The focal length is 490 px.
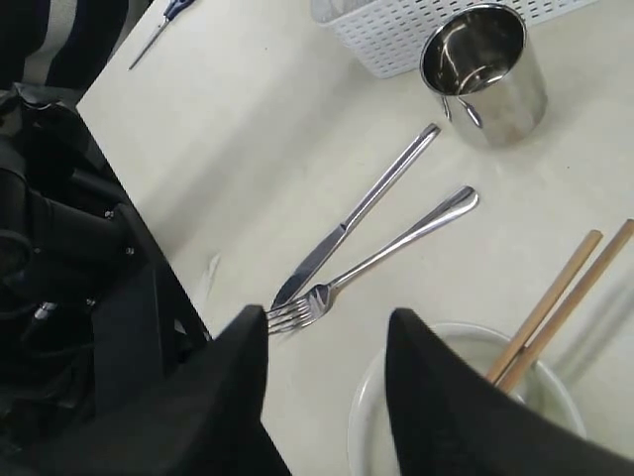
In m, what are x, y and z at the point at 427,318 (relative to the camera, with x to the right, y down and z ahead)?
(0.079, 0.071, 0.347)

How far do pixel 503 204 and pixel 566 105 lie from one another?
0.08 meters

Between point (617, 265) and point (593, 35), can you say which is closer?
point (617, 265)

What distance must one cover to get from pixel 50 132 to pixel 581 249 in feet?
5.34

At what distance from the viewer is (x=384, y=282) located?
0.38 metres

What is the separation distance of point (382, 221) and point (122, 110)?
475 millimetres

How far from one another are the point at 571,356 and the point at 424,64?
202 mm

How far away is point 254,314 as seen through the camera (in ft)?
0.36

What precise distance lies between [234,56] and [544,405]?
0.49 m

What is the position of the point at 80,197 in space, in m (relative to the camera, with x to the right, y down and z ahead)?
(-0.670, -0.059, 1.399)

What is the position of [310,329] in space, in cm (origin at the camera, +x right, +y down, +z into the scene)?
(-0.5, 9.0, 39.8)

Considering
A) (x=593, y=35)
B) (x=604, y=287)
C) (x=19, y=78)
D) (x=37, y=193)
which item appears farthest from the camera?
(x=19, y=78)

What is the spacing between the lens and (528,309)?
0.31m

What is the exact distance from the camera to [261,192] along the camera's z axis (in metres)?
0.48

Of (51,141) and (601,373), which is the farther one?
(51,141)

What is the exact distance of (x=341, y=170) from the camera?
438mm

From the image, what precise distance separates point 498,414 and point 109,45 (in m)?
1.44

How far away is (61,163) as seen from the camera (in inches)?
56.48

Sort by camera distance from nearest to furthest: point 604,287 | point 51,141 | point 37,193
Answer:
point 604,287, point 37,193, point 51,141

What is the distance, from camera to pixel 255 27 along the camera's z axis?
0.59 metres

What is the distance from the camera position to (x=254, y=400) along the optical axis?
10.1 centimetres

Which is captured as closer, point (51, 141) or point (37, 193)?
point (37, 193)

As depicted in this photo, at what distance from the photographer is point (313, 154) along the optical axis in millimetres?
464
